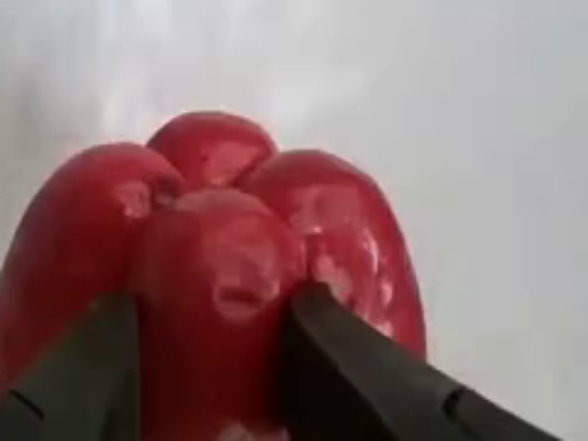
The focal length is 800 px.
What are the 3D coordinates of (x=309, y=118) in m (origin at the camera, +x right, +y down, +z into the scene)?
(0.004, -0.035, 0.277)

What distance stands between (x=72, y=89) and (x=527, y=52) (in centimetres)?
16.5

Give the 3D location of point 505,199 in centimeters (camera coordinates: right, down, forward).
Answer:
(7.8, -0.8, 32.5)

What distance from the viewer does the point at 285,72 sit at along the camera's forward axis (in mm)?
266

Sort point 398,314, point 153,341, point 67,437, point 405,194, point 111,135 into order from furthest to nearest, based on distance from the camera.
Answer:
point 405,194, point 111,135, point 398,314, point 153,341, point 67,437

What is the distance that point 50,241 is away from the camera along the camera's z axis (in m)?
0.106

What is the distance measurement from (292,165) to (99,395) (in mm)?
55

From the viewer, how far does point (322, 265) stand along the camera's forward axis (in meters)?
0.110

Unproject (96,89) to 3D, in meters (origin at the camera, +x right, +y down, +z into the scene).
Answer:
(-0.061, -0.041, 0.240)

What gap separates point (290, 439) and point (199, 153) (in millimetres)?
45

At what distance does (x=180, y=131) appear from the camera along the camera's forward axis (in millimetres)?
125

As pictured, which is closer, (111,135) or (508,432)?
(508,432)

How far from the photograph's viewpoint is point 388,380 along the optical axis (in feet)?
0.264

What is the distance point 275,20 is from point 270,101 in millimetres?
27

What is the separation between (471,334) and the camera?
1.127 feet

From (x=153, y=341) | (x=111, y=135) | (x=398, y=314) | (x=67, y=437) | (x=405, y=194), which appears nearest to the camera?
(x=67, y=437)

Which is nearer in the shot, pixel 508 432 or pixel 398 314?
pixel 508 432

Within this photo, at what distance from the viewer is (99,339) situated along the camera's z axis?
85mm

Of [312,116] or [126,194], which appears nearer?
[126,194]

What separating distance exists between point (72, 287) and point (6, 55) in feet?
0.473

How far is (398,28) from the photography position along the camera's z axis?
279 mm

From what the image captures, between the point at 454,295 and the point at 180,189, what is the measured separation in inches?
9.26

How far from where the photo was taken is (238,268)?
95 mm
